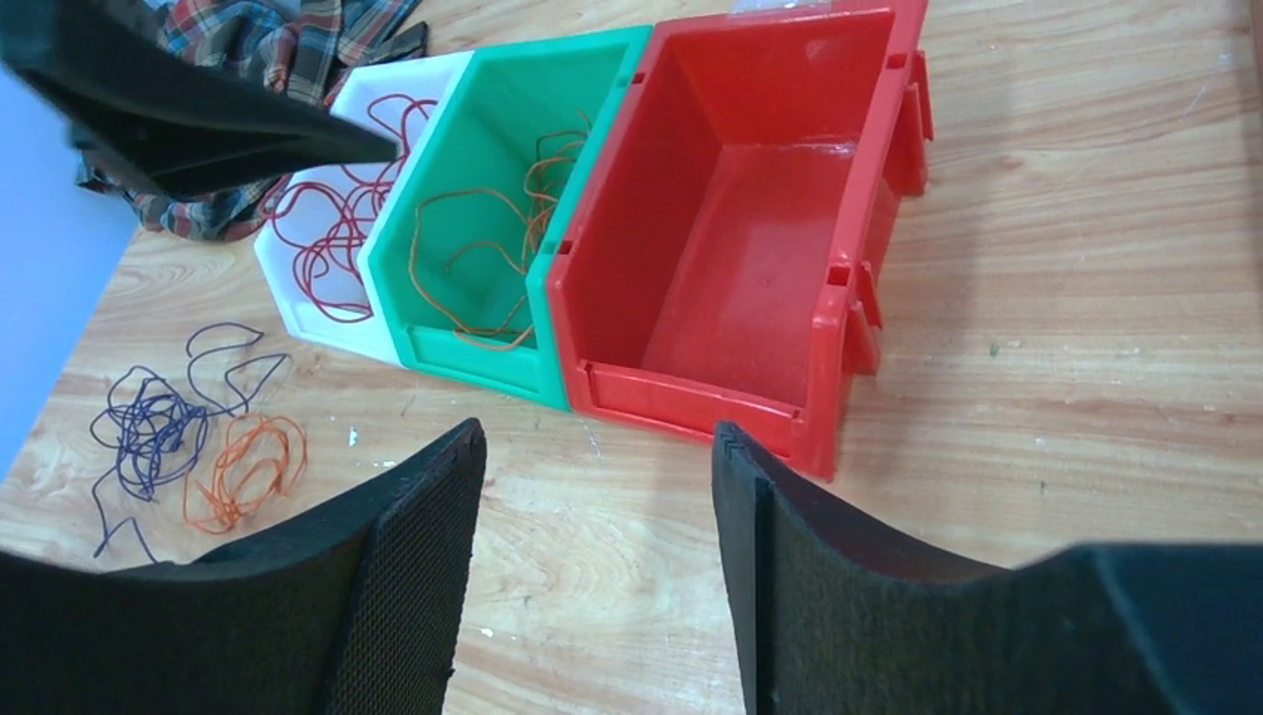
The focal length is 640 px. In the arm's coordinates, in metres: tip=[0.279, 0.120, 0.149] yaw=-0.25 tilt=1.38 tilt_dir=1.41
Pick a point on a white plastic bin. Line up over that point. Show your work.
White plastic bin: pixel (423, 78)
Going straight down, the gripper lands at: (766, 549)
Error right in the picture ≈ -0.161 m
Error up in the picture ≈ 0.282 m
Picture right, in the arm's axes = (cos(yaw), sin(yaw)) = (cos(-0.25), sin(-0.25)) = (0.969, -0.247)
Picture up, in the arm's axes = (-sin(yaw), cos(yaw)) = (0.247, 0.969)
Move = error right * picture right + error up * picture up = -0.161 * (0.969, -0.247) + 0.282 * (0.247, 0.969) = (-0.086, 0.313) m
Target = tip + move = (0.279, 0.120) + (-0.086, 0.313) = (0.193, 0.433) m
Length of the move = sqrt((-0.086)^2 + 0.313^2) = 0.325 m
Already lined up (within 0.02 m)? 0.325 >= 0.02, so no
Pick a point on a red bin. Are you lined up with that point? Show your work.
Red bin: pixel (760, 164)
Going straight down, the gripper lands at: (766, 549)
Error right in the picture ≈ 0.021 m
Error up in the picture ≈ 0.193 m
Picture right, in the arm's axes = (cos(yaw), sin(yaw)) = (cos(-0.25), sin(-0.25)) = (0.969, -0.247)
Picture up, in the arm's axes = (-sin(yaw), cos(yaw)) = (0.247, 0.969)
Move = error right * picture right + error up * picture up = 0.021 * (0.969, -0.247) + 0.193 * (0.247, 0.969) = (0.068, 0.182) m
Target = tip + move = (0.279, 0.120) + (0.068, 0.182) = (0.347, 0.302) m
Length of the move = sqrt(0.068^2 + 0.182^2) = 0.194 m
Lined up (within 0.02 m)? 0.194 >= 0.02, so no
